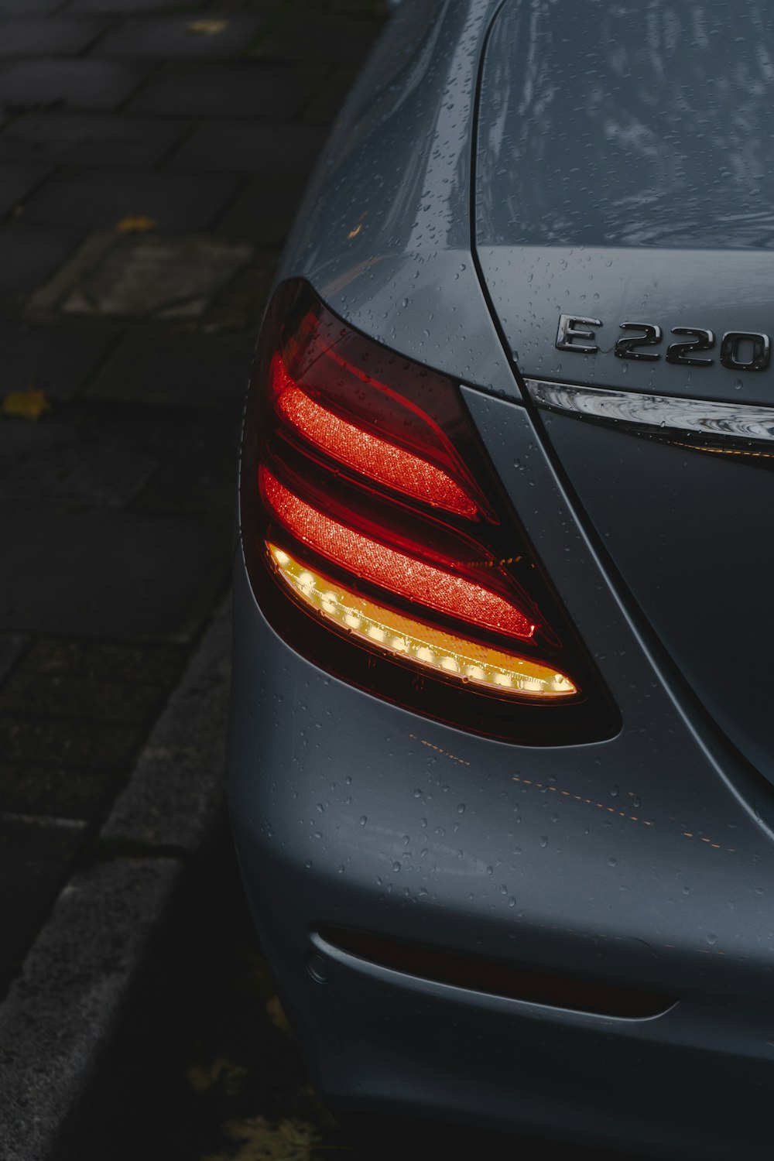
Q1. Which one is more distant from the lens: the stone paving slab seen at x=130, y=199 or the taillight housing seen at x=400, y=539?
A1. stone paving slab

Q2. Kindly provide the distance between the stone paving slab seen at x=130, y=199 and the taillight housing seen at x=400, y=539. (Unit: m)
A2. 2.91

